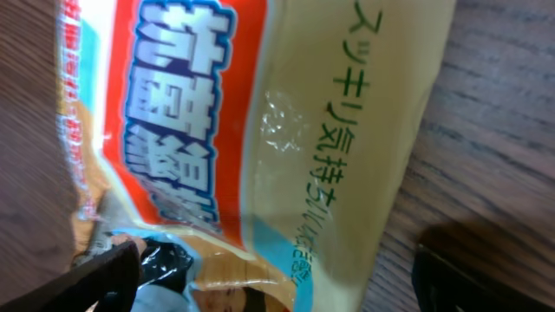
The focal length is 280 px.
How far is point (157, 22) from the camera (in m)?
0.067
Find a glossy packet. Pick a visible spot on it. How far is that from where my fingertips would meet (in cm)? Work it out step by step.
Where the fingertips would meet: at (274, 258), depth ≈ 9.5 cm
Glossy packet: at (241, 105), depth ≈ 6.5 cm
Ahead = object depth - fingertip depth = 6.5 - 9.5 = -3.0 cm
Right of the fingertips ≈ -0.8 cm
Down from the fingertips ≈ -4.6 cm
Total distance = sqrt(ahead^2 + right^2 + down^2) = sqrt((-3.0)^2 + (-0.8)^2 + (-4.6)^2) = 5.5 cm
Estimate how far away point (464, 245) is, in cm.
9.0
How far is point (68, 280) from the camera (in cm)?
6.7
